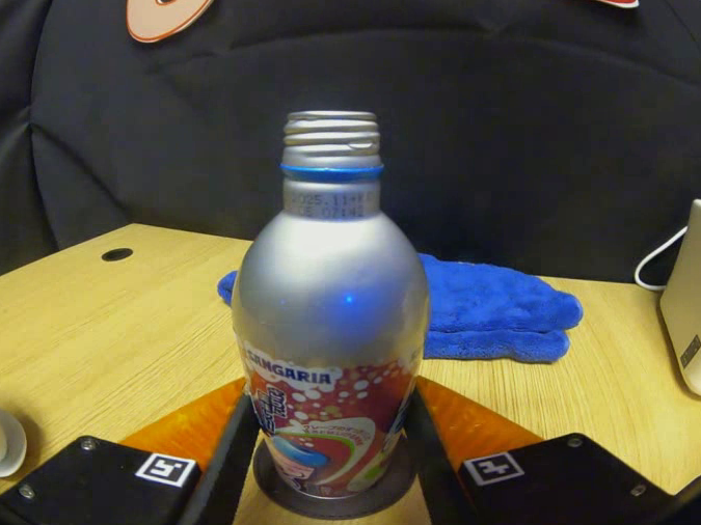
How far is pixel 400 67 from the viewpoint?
26.7cm

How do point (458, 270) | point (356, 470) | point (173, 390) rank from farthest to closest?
point (458, 270) → point (173, 390) → point (356, 470)

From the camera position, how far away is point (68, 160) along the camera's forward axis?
452 millimetres

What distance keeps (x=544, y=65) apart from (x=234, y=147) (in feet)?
1.256

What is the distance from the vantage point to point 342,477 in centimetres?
11.2

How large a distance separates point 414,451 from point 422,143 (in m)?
0.300

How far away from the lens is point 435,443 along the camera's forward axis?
0.095m

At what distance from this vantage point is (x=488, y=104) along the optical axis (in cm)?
26.3

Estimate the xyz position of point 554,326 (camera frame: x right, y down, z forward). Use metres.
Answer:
(0.174, 0.064, 0.244)

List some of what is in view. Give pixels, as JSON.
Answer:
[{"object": "silver water bottle", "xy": [331, 295]}, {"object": "dark round coaster", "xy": [321, 507]}]

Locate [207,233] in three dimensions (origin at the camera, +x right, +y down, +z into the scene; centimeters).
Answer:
(-23.1, -5.0, 50.4)

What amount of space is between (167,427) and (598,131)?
40.5cm

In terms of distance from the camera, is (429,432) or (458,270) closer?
(429,432)

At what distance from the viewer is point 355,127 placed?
0.074 meters

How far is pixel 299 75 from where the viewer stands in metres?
0.303

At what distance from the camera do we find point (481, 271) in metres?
0.314

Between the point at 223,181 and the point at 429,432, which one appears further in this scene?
the point at 223,181

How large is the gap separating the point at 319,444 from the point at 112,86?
1.954 feet
